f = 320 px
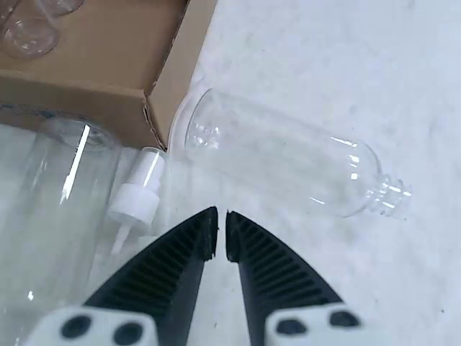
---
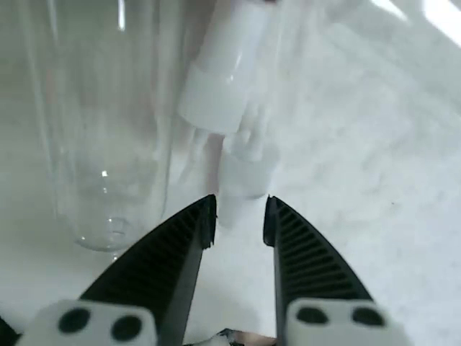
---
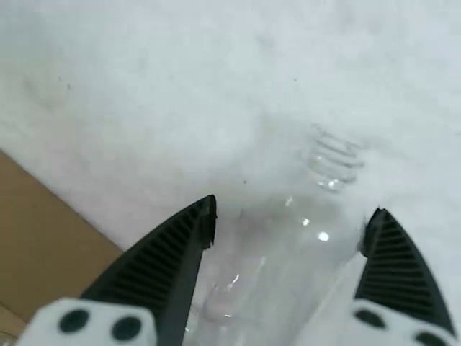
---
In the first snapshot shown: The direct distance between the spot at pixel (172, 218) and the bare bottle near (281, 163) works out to 0.070 m.
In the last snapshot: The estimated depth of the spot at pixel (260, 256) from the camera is 0.154 m.
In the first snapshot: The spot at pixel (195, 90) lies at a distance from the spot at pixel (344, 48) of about 0.113 m.
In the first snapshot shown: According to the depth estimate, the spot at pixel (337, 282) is 0.165 m from the camera.
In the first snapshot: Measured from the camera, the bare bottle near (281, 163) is 0.191 m away.
